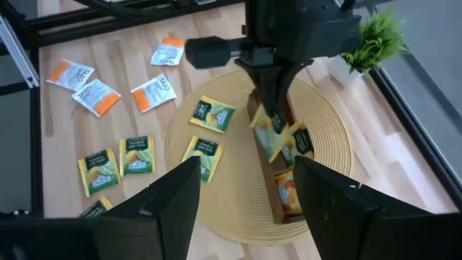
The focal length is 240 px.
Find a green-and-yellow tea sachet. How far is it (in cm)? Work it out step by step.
Location: (203, 148)
Edges: (186, 152), (216, 164)
Size in pixels = √((216 − 186)² + (164 − 152)²) = 32 px
Real size ≈ 6.5 cm
Distance = focal length × real size ÷ size in pixels = 240 × 6.5 ÷ 32 = 48.8 cm
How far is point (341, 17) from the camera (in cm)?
17.4
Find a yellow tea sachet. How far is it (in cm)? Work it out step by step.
Location: (137, 147)
Edges: (135, 137), (138, 173)
Size in pixels = √((138 − 135)² + (173 − 137)²) = 36 px
Real size ≈ 7.1 cm
Distance = focal length × real size ÷ size in pixels = 240 × 7.1 ÷ 36 = 47.3 cm
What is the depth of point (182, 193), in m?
0.076
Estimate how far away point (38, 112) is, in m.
0.485
